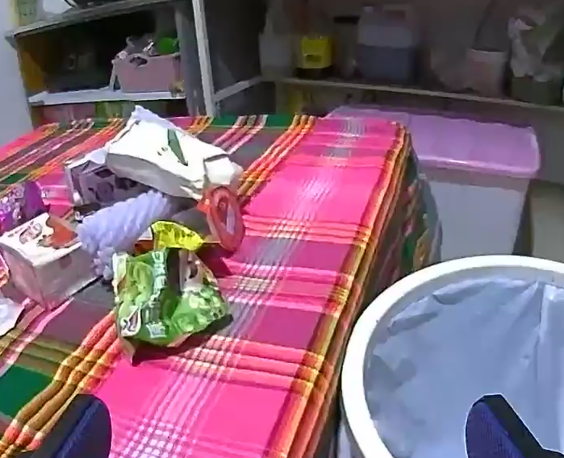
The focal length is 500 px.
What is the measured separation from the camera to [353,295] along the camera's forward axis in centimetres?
30.7

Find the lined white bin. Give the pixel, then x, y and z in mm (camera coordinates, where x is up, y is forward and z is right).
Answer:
[522,390], at (-128, 355, 197)

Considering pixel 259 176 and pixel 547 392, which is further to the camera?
pixel 259 176

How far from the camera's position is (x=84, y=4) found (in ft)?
4.223

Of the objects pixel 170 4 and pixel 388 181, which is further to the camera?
pixel 170 4

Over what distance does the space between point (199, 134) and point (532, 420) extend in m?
0.485

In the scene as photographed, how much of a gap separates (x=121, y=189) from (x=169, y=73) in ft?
3.002

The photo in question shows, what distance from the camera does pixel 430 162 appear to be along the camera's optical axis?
39.05 inches

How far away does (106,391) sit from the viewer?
0.759 ft

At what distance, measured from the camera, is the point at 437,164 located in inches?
38.90

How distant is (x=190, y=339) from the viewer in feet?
0.872

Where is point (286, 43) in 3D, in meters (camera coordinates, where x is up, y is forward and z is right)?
(0.544, 1.382, 0.014)

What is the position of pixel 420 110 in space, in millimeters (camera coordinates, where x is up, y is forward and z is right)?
(329, 1297, 377)

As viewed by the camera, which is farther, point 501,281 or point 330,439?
point 501,281

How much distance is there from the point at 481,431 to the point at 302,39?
1.387m

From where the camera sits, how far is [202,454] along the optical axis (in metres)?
0.197

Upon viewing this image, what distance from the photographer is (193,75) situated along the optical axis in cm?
122.0

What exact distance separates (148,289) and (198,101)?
3.501 feet
